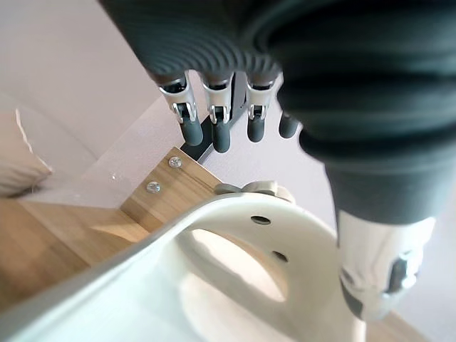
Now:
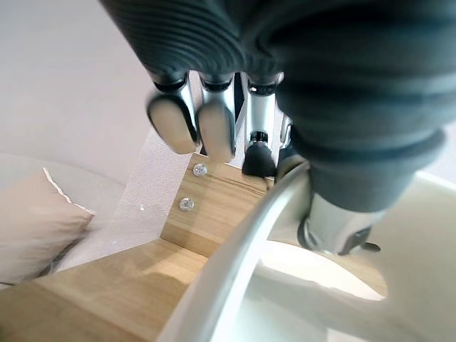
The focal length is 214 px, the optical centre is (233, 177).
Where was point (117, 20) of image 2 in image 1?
on the gripper
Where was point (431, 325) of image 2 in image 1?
[309, 327]
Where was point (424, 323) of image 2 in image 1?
[304, 324]
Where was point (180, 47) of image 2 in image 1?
on the gripper
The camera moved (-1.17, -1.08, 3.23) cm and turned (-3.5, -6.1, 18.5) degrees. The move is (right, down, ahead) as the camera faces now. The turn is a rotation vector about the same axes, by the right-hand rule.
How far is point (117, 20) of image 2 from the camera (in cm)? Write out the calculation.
In image 1: it moves with the camera, so can't triangulate
Depth ≈ 6.2 cm
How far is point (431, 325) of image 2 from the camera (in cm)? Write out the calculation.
In image 1: (309, 327)
Lens distortion: small
Corrected for the turn = (309, 327) rotated by (3.5, 6.1, -18.5) degrees = (375, 281)
Shift in x = 375 − 431 = -56 px
Pixels from centre = 375 − 233 = 142 px
Depth = (focal length × move right − pixels from centre × move ahead) ÷ shift = (214 × (-1.17) − 142 × 3.23) ÷ (-56) = (-250.38 − 458.66) ÷ (-56) = -709.04 ÷ (-56) = 12.7 cm
